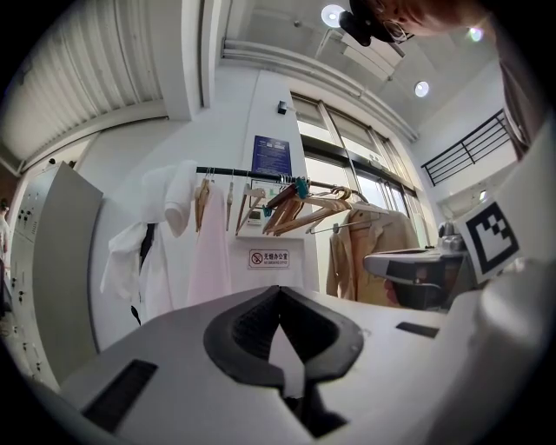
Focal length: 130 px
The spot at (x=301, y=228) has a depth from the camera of 0.838 m.
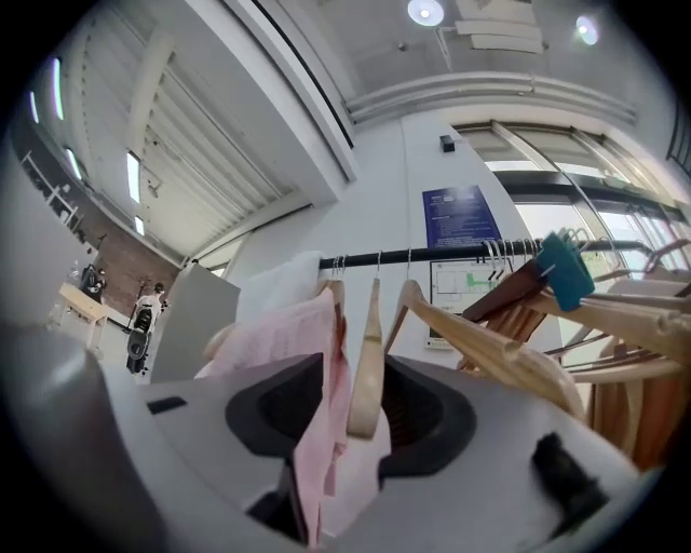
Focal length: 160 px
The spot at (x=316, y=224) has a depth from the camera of 1.151 m.
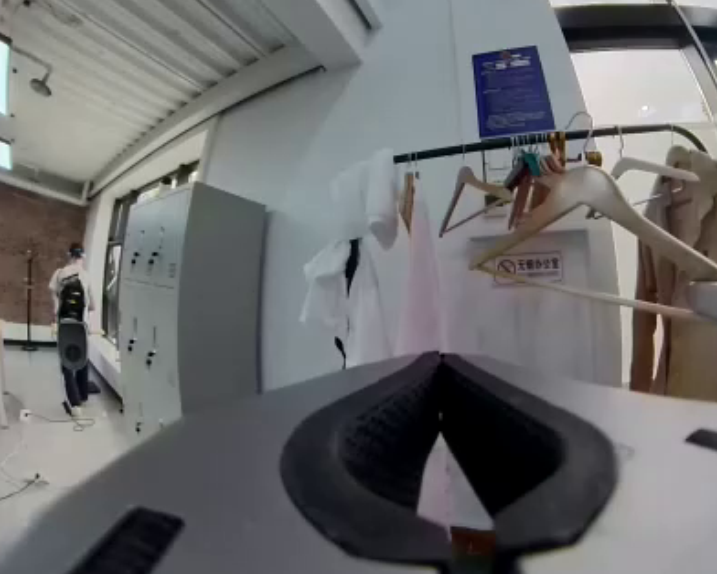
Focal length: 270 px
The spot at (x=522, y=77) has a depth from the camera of 0.756 m.
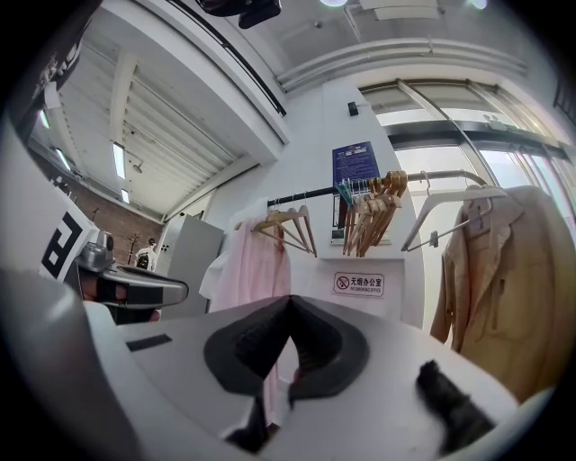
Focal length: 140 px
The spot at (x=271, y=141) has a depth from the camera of 1.300 m.
